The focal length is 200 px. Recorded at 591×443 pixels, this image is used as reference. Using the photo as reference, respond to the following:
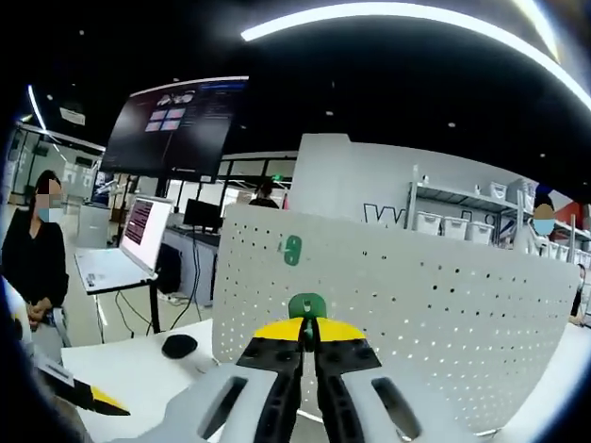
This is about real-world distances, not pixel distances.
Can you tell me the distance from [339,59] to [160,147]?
6.779 feet

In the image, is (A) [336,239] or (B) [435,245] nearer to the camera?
(B) [435,245]

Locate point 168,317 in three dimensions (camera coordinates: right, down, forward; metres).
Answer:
(-1.216, 0.890, 1.443)

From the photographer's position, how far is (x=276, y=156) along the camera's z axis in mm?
4065

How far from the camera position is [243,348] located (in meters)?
0.32

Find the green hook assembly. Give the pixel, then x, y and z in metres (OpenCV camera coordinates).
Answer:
(306, 305), at (0.007, 0.054, 0.120)

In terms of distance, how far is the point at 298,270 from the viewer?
0.935 feet

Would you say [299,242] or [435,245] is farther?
[299,242]

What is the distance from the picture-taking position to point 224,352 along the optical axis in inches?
13.59

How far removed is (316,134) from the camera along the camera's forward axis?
10.143ft

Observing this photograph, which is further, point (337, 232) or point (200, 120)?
point (200, 120)

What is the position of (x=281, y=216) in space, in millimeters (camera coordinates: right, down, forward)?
(-22, -8, 310)

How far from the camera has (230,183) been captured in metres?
4.58

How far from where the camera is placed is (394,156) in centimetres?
254.4

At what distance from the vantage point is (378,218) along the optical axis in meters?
2.56

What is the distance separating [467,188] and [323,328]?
310.4 cm

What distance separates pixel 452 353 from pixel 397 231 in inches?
7.85

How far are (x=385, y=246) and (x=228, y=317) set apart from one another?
0.31 meters
